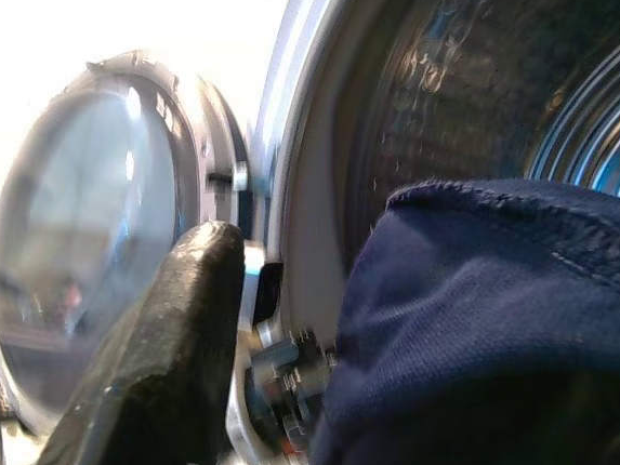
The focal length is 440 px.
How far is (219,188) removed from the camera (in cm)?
36.6

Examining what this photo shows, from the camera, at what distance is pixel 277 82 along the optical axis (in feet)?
1.114

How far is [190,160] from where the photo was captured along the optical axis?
1.233 ft

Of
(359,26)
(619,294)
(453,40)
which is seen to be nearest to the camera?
(619,294)

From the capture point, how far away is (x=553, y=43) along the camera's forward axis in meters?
0.492

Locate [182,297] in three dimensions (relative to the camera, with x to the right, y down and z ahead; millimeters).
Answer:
(-19, 10, 66)

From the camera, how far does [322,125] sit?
1.188ft

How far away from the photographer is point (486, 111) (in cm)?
52.9

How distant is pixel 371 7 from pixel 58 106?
340 mm

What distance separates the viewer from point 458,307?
0.251 feet

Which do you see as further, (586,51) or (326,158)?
(586,51)

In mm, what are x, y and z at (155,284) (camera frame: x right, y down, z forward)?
(-26, 9, 72)

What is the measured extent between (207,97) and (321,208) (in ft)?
0.462

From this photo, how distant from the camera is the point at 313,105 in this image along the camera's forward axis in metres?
0.345

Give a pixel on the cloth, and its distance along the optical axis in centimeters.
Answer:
[482,326], 7.2 centimeters

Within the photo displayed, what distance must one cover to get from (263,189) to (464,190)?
28.2 centimetres

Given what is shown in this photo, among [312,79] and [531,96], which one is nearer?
[312,79]

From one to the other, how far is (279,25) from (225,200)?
0.146 metres
